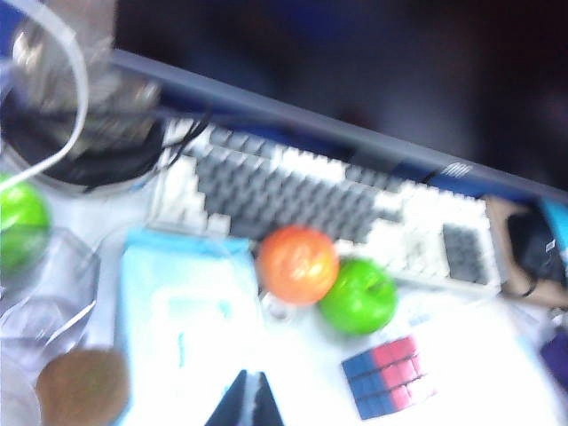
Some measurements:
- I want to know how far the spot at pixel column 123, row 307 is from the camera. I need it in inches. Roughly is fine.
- Maybe 13 inches.
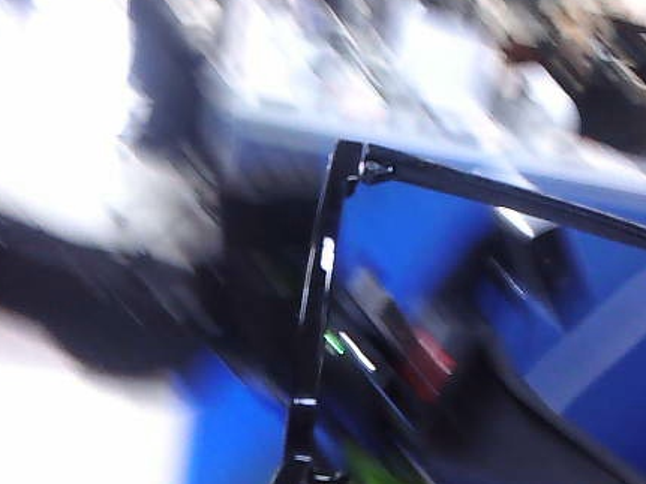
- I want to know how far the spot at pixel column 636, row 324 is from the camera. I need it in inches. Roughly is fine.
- Maybe 28 inches.
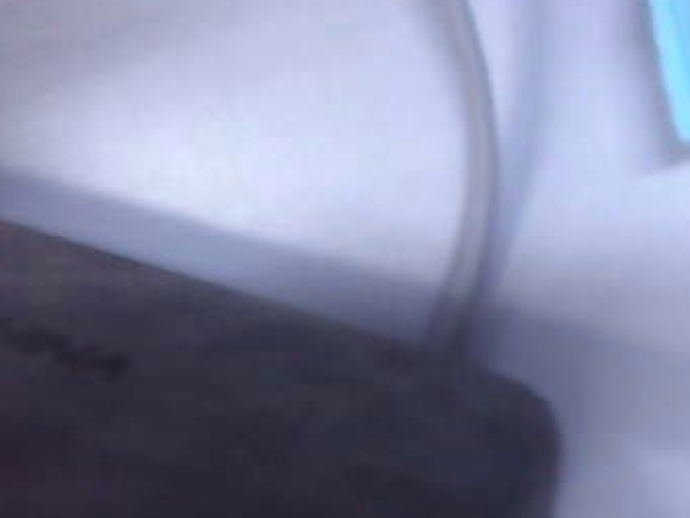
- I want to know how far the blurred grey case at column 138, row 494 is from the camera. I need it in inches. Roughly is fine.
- Maybe 3 inches.
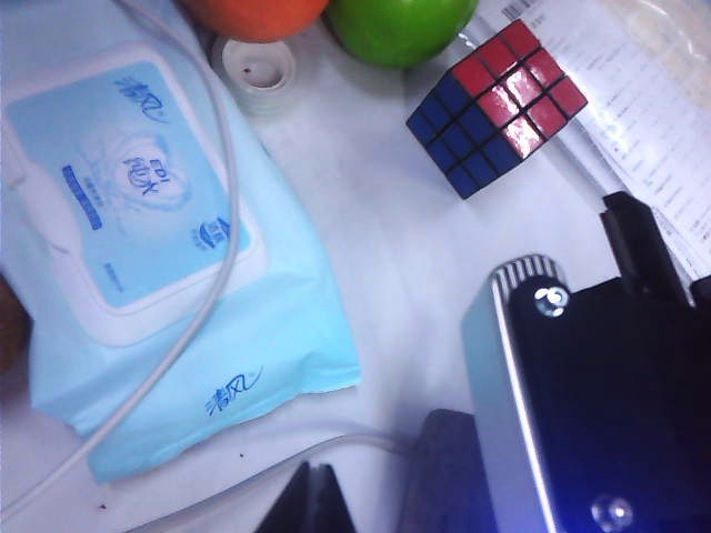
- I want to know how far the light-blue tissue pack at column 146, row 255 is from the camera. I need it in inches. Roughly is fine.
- Maybe 8 inches.
